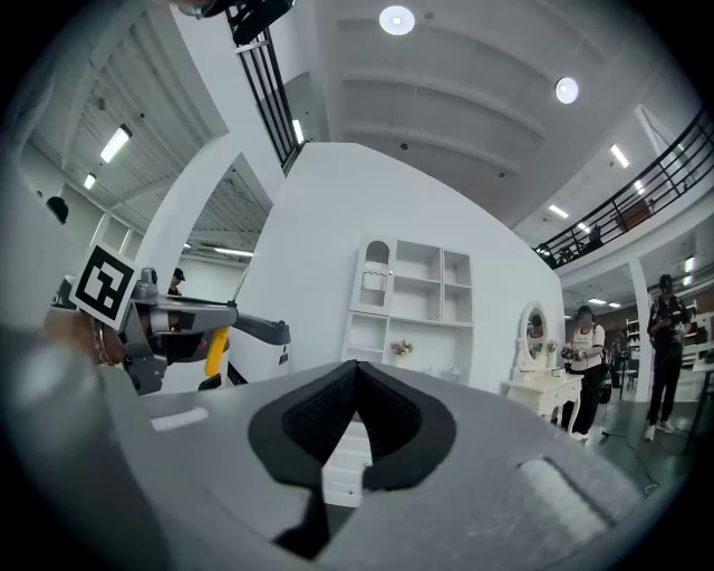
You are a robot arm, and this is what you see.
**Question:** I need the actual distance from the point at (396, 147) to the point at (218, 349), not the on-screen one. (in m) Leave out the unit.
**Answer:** 4.97

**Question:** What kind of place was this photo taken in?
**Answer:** A large indoor hall with white walls

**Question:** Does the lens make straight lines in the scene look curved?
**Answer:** Yes, the wide fisheye view bends straight lines and leaves the corners dark.

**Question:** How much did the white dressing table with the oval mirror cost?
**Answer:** Can't tell from the photo

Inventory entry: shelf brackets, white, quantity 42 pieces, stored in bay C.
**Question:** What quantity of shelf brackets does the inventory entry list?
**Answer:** The entry lists 42 pieces.

